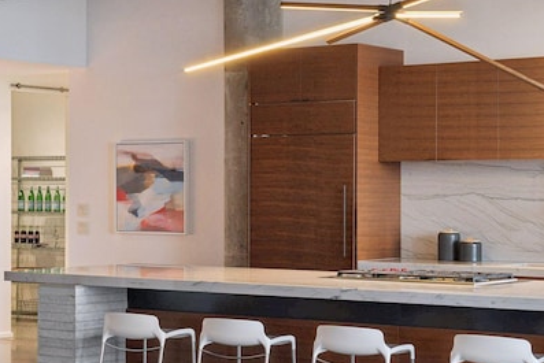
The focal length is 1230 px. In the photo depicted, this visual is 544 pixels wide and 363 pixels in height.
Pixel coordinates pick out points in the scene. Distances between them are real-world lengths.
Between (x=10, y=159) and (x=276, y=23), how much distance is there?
132 inches

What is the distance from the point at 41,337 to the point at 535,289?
307cm

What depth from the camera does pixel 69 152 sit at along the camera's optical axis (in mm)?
11339

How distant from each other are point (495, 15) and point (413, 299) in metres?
3.58

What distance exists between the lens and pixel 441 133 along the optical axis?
8.91m

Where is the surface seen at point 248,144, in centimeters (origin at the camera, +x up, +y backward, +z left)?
(30, -995, 19)

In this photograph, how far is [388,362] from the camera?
20.2 feet

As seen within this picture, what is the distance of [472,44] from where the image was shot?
9099mm

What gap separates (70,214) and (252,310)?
4.60 m

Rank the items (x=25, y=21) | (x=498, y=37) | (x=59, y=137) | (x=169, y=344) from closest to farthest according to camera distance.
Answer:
(x=169, y=344) → (x=498, y=37) → (x=25, y=21) → (x=59, y=137)

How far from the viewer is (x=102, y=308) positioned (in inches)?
296

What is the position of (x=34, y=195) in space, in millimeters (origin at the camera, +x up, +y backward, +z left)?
(-150, -13487, 2595)

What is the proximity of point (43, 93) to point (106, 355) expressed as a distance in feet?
19.1

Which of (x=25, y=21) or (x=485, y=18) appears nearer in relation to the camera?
(x=485, y=18)

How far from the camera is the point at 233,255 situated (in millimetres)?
9944

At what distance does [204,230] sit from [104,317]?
3.38 m

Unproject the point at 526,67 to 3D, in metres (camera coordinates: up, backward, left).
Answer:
(0.79, -8.56, -1.77)

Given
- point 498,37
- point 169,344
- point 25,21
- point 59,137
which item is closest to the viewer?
point 169,344

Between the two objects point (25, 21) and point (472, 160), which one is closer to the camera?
point (472, 160)

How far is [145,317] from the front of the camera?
6847mm

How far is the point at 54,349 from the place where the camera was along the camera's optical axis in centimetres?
743

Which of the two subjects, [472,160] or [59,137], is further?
[59,137]

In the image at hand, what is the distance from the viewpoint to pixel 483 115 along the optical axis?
8722 mm
